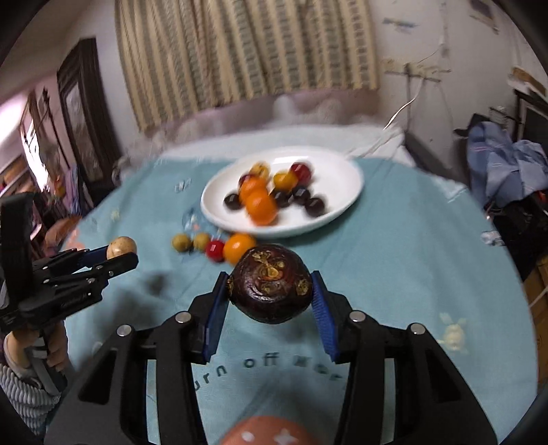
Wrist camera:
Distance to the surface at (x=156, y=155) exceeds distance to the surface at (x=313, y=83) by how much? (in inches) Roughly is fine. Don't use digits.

Thirteen inches.

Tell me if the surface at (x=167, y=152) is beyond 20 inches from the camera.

Yes.

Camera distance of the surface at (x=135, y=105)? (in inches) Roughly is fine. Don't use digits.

Forty inches.

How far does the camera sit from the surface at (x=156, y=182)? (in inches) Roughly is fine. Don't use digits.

Twenty inches.

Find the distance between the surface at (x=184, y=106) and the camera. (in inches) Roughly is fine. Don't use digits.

Thirty-eight inches.

